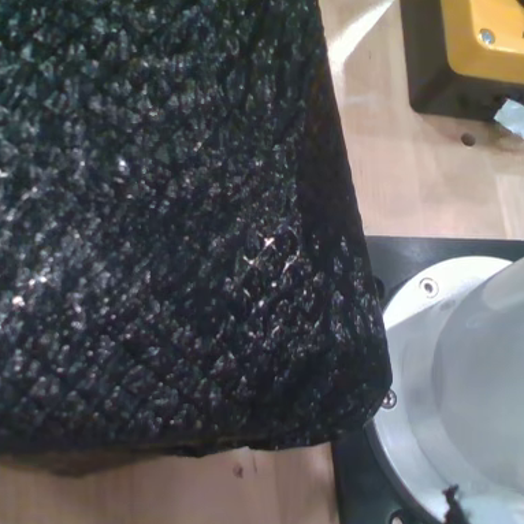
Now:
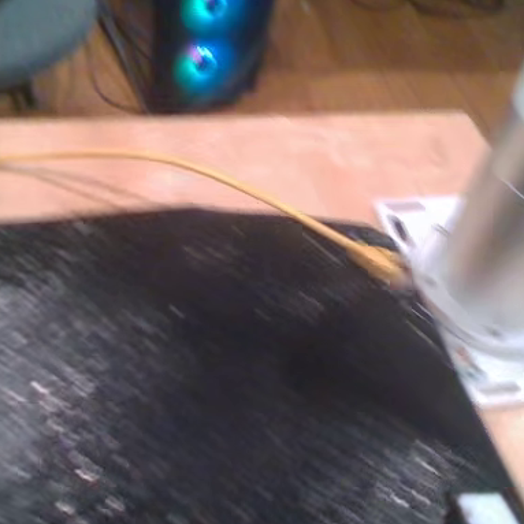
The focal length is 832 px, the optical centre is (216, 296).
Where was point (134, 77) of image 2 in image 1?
out of view
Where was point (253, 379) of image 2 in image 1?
out of view
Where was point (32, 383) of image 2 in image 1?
out of view
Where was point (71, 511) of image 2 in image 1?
out of view
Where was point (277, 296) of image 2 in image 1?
out of view
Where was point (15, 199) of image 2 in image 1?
out of view
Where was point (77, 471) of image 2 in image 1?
out of view
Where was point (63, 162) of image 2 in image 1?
out of view
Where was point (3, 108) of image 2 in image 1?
out of view
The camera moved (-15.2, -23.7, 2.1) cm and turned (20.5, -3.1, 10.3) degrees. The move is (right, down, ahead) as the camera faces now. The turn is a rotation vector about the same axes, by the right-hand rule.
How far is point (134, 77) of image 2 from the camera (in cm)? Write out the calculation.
Same point in image 1: out of view, so can't triangulate
Depth ≈ 195.1 cm
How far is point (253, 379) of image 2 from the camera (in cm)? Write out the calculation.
Same point in image 1: out of view, so can't triangulate
Depth ≈ 42.7 cm
